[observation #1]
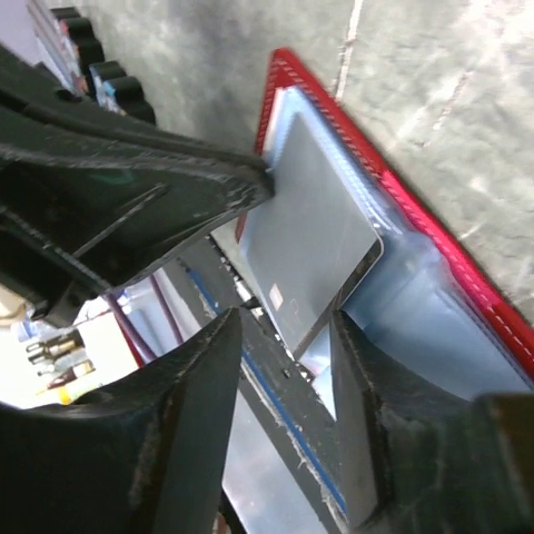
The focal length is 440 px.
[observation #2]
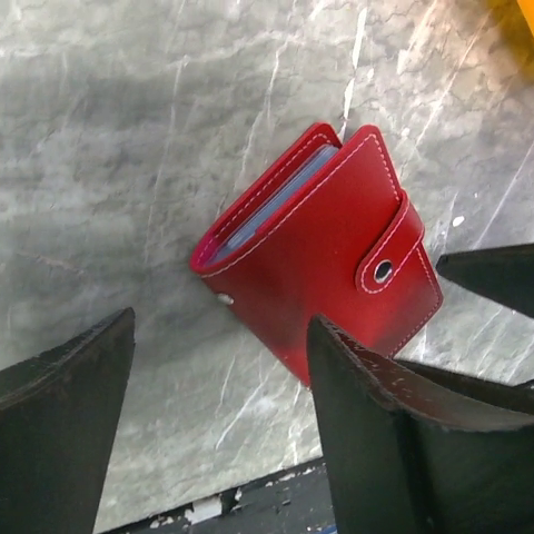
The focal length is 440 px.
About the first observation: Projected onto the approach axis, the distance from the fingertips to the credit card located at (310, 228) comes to 0.02 m.
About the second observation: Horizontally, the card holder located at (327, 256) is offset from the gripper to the right.
